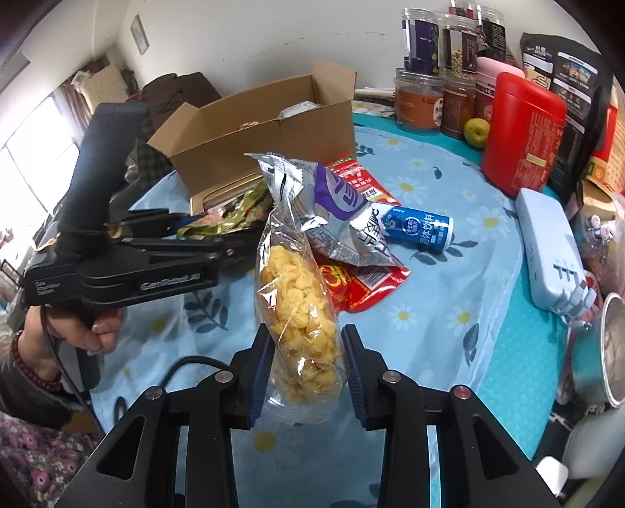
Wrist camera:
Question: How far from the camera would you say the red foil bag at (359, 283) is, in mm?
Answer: 178 millimeters.

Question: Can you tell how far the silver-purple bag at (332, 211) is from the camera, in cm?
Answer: 14.9 centimeters.

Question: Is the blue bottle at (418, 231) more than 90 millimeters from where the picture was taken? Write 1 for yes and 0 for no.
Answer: 1

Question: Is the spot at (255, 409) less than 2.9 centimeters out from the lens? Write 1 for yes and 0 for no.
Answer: 0

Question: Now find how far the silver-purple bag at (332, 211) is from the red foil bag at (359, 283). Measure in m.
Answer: 0.060 meters.

